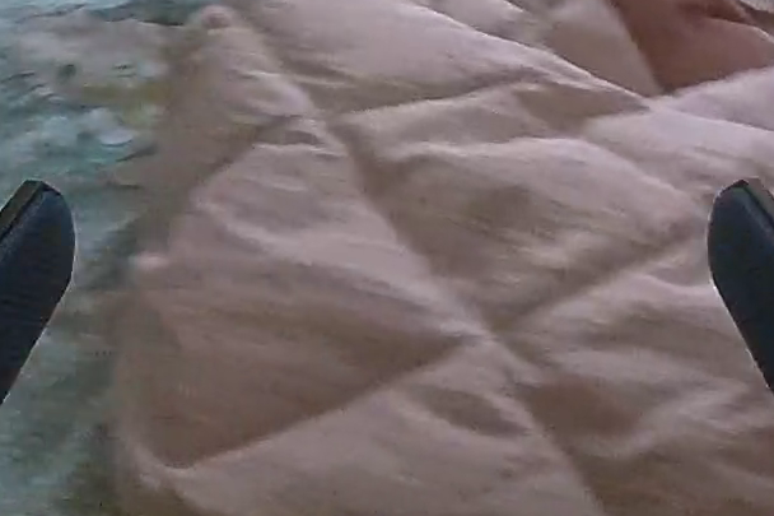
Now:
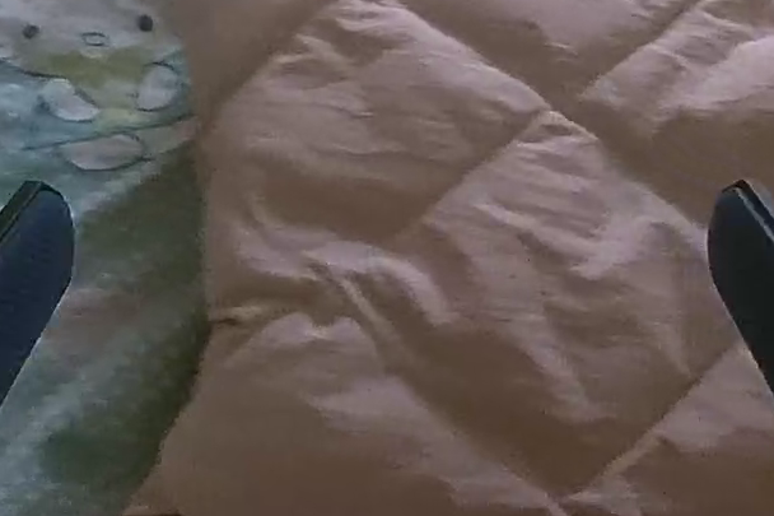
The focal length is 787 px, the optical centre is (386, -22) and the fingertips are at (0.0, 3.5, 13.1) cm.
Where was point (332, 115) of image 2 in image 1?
[329, 111]
